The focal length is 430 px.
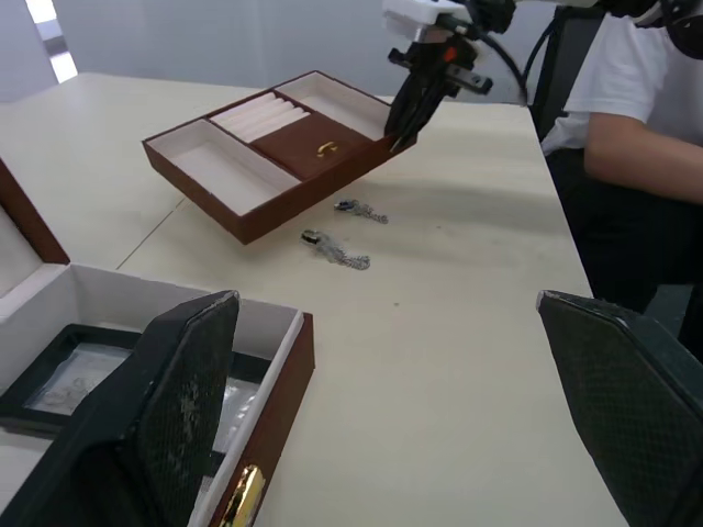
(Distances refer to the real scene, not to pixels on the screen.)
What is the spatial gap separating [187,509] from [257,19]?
0.930 metres

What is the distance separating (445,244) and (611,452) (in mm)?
325

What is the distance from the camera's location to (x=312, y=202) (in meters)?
0.358

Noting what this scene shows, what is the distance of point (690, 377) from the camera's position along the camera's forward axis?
0.199ft

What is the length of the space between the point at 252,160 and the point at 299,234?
3.08 inches

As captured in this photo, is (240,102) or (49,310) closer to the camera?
(49,310)

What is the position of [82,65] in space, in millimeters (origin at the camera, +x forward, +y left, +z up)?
(914, 575, 420)

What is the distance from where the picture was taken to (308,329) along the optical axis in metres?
0.252

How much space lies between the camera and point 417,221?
1.382 ft

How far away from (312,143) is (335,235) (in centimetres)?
8.6

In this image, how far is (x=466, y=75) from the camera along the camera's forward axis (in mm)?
346

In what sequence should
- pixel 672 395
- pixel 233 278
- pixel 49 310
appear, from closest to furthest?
pixel 672 395 → pixel 49 310 → pixel 233 278

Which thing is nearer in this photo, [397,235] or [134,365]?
[134,365]

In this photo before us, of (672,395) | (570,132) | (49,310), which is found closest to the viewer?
(672,395)

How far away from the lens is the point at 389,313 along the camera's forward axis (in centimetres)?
32.4

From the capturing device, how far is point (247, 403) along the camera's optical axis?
0.256 m

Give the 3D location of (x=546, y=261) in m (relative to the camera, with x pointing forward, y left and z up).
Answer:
(0.373, -0.169, 0.000)

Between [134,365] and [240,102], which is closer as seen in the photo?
[134,365]

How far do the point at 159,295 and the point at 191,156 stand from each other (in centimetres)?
17.8

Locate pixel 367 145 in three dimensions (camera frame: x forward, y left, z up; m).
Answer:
(0.381, -0.014, 0.102)

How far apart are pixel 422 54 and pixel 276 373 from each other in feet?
0.911

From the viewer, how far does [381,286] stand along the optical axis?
348 mm

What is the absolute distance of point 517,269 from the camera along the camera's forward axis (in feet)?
1.197
